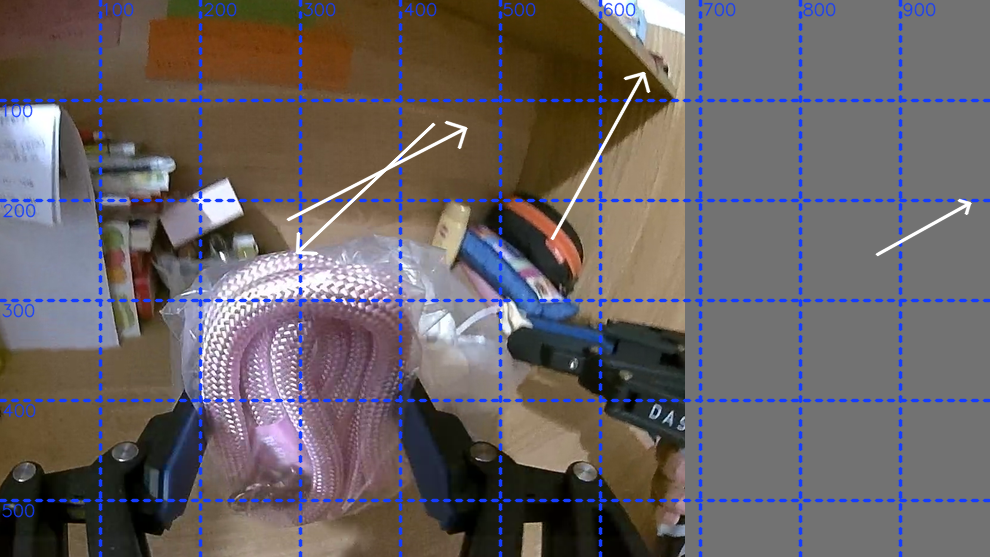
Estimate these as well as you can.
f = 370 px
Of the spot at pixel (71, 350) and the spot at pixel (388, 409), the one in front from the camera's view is the spot at pixel (388, 409).
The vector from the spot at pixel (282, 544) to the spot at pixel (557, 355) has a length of 19 centimeters.
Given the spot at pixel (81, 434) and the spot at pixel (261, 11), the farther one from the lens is the spot at pixel (261, 11).
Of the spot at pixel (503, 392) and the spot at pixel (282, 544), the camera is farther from the spot at pixel (503, 392).
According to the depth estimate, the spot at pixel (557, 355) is 15 centimeters from the camera.
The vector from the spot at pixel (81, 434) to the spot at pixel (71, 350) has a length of 9 centimeters.
